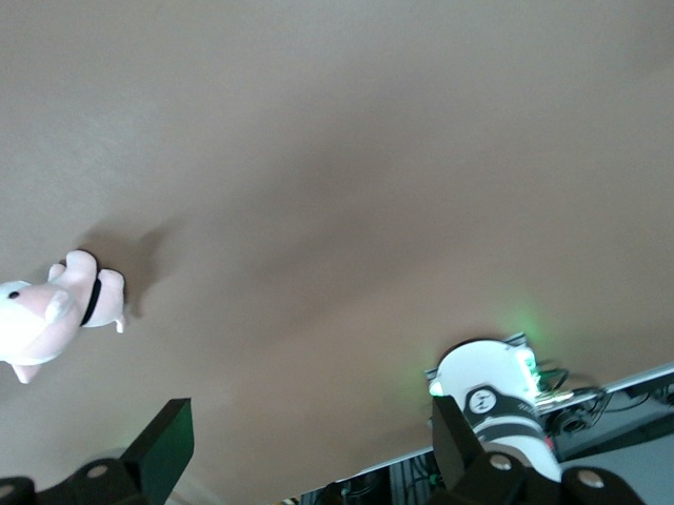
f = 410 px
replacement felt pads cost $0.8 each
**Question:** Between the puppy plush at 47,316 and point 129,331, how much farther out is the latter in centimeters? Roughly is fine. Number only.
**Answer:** 20

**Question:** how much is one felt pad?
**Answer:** One felt pad costs $0.8.

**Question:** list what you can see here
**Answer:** A pale pink plush animal, a white and dark grey robot part with a green glow, black gripper fingers, and some cables by a metal rail.

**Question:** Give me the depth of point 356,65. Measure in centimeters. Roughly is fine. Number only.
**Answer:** 48

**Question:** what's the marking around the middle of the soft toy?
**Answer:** a thin black band

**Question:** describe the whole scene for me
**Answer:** The camera looks over a mostly empty, plain greyish-beige surface with a pale pink soft toy at the left edge. Black gripper fingers come in from the bottom, and at the lower right there's a white robot part lit green, next to a rail and cables. Soft shadows fall across the surface.

